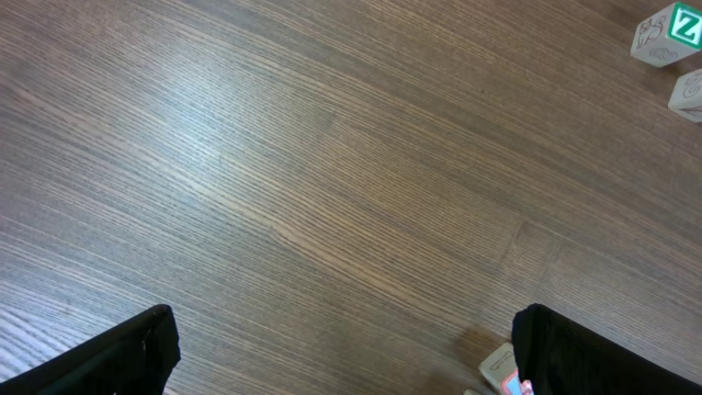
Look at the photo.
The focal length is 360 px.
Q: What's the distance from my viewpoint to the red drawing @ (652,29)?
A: 27.7 centimeters
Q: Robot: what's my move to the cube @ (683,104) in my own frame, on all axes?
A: right by 26.6 centimeters, then up by 1.6 centimeters, then forward by 21.7 centimeters
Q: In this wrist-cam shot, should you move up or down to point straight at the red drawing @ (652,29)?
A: up
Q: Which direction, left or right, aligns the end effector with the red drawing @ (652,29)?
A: right
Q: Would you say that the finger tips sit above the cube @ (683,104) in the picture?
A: no
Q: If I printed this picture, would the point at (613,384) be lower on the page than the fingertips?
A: yes
